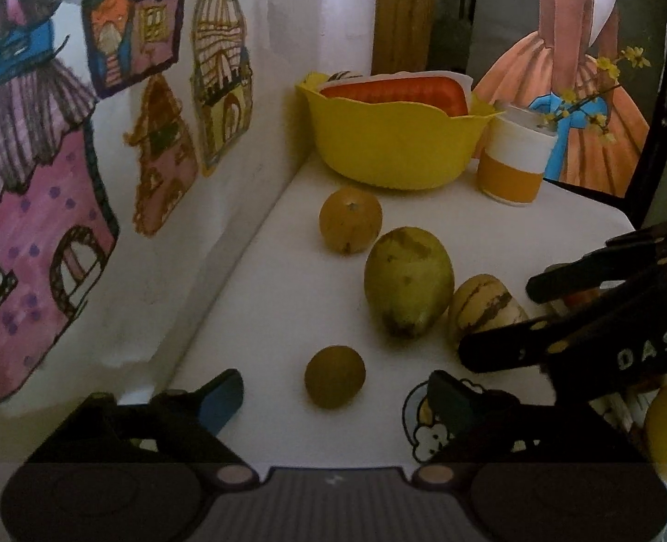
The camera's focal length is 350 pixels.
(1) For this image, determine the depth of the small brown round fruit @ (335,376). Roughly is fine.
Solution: 146 millimetres.
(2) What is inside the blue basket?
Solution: The basket is actually yellow, and it holds a red-orange object with a pale rim.
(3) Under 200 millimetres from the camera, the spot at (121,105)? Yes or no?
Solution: Yes.
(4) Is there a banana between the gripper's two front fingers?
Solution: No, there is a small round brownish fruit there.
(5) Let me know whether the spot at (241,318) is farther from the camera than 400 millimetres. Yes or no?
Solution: No.
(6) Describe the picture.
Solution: A black gripper is over a white table with several fruits, a yellow basket and a cup, beside a wall with colorful drawings of houses.
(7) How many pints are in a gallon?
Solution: There are 8 pints in a gallon.
